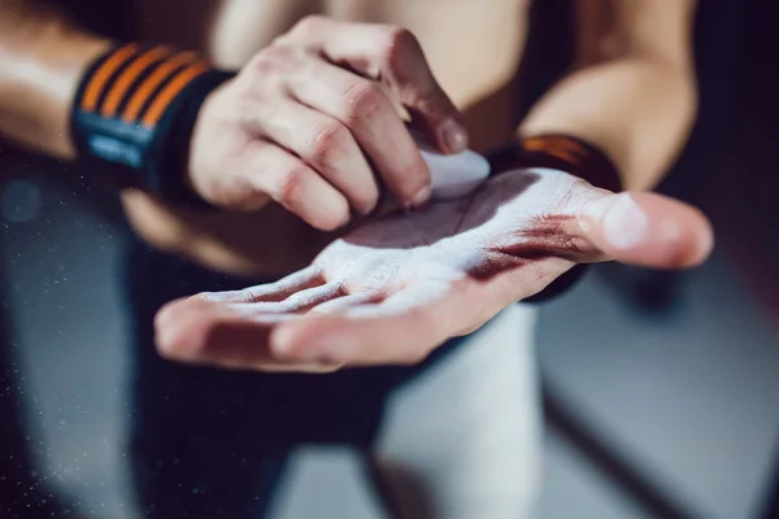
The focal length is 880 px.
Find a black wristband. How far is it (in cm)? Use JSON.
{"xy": [564, 161], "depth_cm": 41.2}
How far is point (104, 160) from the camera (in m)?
0.396
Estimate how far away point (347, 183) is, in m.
0.371
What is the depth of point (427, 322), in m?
0.307
